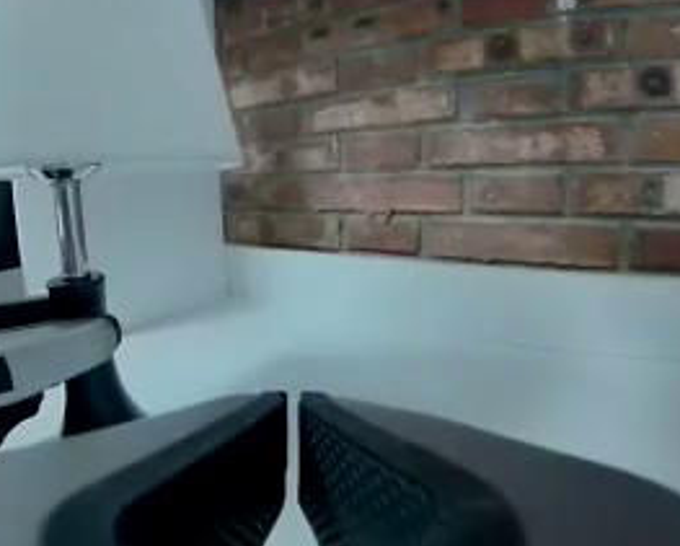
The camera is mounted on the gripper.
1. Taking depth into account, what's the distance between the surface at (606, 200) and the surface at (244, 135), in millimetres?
around 540 mm
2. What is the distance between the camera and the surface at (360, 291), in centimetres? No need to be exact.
around 49 cm
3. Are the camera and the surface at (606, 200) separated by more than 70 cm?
nope
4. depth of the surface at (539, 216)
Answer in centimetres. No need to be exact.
around 44 cm
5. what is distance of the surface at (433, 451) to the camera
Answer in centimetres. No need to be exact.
around 8 cm
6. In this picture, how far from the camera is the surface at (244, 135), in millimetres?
around 622 mm
